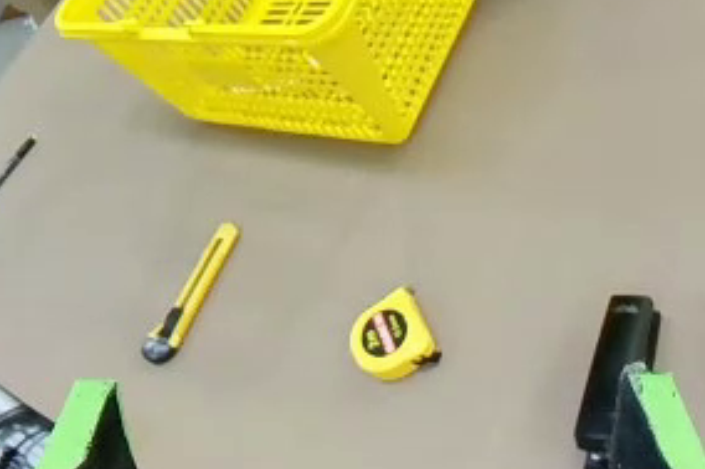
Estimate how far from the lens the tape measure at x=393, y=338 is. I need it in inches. Around 25.7 in.
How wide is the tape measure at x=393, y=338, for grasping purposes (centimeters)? Around 6.3 cm.
